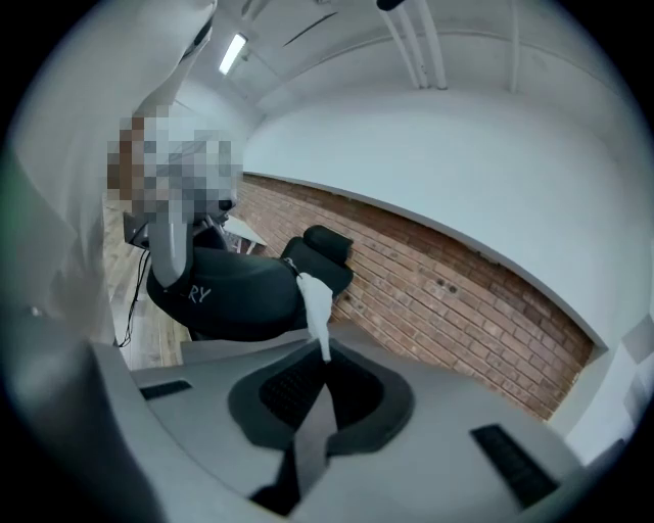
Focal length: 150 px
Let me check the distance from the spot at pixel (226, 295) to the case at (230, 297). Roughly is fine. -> Around 3mm.
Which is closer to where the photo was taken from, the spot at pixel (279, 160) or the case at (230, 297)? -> The case at (230, 297).
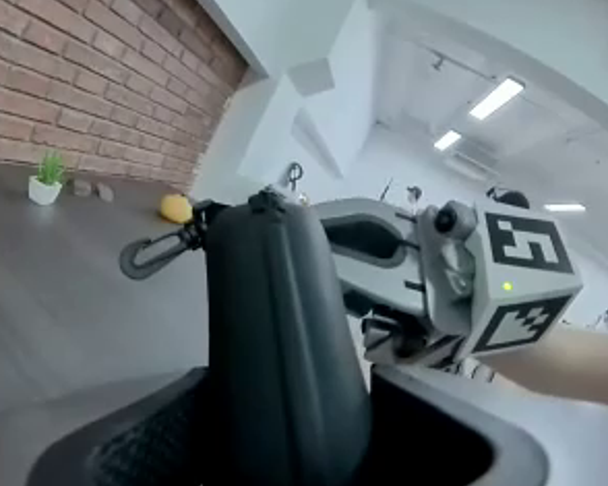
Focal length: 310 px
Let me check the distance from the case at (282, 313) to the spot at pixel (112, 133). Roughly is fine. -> Around 1070mm.
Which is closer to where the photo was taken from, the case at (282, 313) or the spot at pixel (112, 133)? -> The case at (282, 313).
